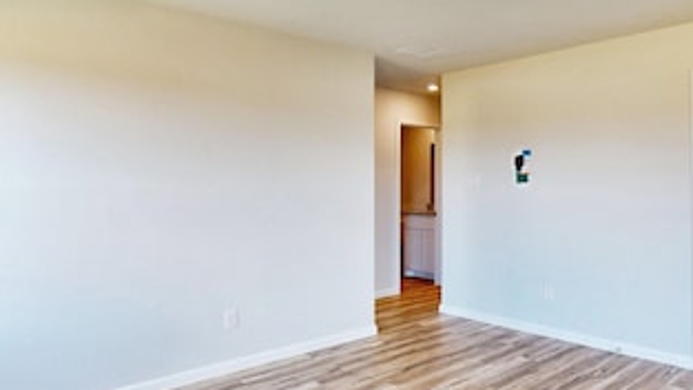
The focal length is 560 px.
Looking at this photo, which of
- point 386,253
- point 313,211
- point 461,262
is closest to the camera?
point 313,211

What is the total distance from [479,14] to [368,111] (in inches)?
58.4

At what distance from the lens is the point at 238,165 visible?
420 centimetres

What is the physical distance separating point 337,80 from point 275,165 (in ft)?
2.95

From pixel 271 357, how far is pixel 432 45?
2725 millimetres

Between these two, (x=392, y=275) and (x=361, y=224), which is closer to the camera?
(x=361, y=224)

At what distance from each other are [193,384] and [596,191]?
324cm

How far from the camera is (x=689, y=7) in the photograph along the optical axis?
324cm

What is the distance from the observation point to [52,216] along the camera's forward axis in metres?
3.52

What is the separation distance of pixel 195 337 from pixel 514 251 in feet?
8.94

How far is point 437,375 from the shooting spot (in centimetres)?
383

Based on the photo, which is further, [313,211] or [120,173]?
[313,211]

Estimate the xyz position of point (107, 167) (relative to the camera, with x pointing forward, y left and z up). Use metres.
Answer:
(3.70, 1.38, 0.17)

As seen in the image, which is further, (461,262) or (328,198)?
(461,262)

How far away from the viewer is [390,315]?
5663 millimetres

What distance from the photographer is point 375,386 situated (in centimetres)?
369

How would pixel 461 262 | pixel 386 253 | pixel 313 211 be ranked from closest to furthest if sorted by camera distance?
pixel 313 211
pixel 461 262
pixel 386 253

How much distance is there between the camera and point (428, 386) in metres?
3.63

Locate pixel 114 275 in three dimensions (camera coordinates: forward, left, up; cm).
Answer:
(373, 135, -48)

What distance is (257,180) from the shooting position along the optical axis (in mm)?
4295

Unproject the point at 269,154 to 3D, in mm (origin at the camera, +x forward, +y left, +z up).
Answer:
(4345, 526, 307)

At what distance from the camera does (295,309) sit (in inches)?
177

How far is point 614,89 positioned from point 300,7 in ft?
7.99
